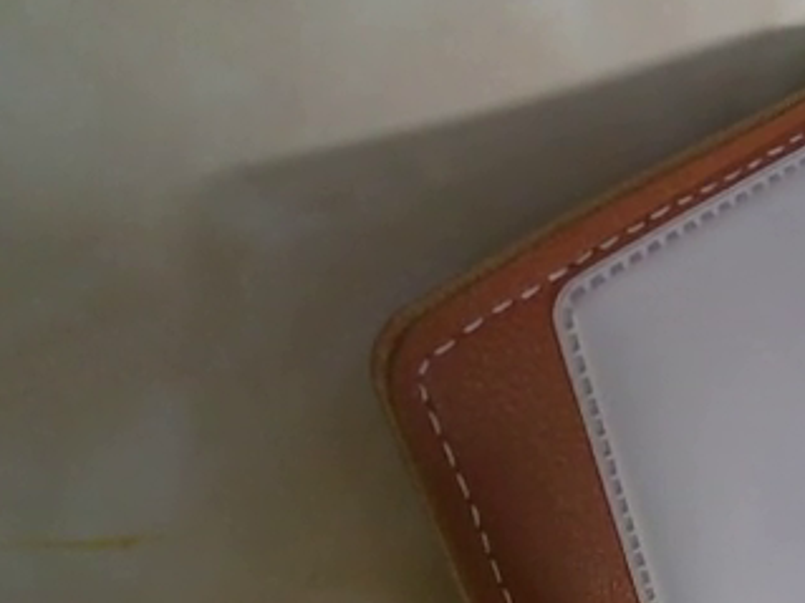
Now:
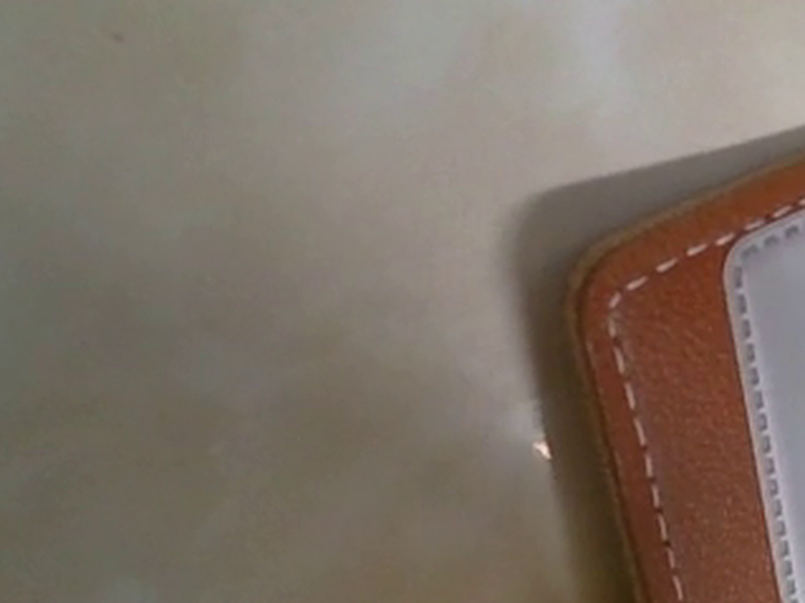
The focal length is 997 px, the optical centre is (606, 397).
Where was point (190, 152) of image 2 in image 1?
[238, 24]
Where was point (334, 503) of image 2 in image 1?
[337, 337]
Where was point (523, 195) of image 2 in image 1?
[498, 88]
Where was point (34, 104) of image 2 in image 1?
out of view
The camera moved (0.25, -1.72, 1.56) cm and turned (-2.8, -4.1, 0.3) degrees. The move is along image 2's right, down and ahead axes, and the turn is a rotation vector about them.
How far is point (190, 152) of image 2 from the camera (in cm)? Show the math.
Same point in image 1: (238, 24)
Lens distortion: small
With the camera's turn undone = (238, 24) rotated by (2.8, 4.1, -0.3) degrees = (309, -21)
Shift in y = -21 - 152 = -173 px
Pixels from centre = -21 - 397 = -418 px
Depth = (focal length * move down - pixels from centre * move ahead) / shift = (997 * (-1.72) - (-418) * 1.56) / (-173) = (-1714.84 - (-652.08)) / (-173) = -1062.76 / (-173) = 6.1 cm
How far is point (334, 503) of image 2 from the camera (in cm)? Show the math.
Same point in image 1: (337, 337)
Lens distortion: small
With the camera's turn undone = (337, 337) rotated by (2.8, 4.1, -0.3) degrees = (411, 291)
Shift in y = 291 - 503 = -212 px
Pixels from centre = 291 - 397 = -106 px
Depth = (focal length * move down - pixels from centre * move ahead) / shift = (997 * (-1.72) - (-106) * 1.56) / (-212) = (-1714.84 - (-165.36)) / (-212) = -1549.48 / (-212) = 7.3 cm
